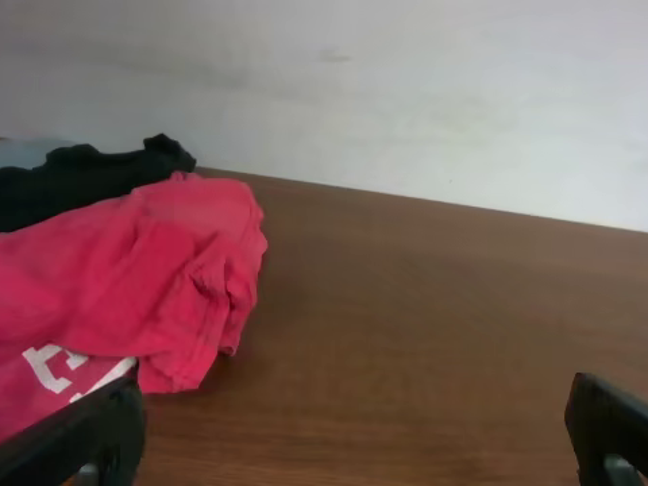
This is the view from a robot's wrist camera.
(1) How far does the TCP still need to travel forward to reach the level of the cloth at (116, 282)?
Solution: 180 mm
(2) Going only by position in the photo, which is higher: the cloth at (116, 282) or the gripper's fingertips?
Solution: The cloth at (116, 282)
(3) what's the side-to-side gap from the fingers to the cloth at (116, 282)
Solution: Left by 163 mm
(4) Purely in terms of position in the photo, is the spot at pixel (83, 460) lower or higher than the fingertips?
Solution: Lower
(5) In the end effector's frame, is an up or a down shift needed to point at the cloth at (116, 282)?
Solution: Down
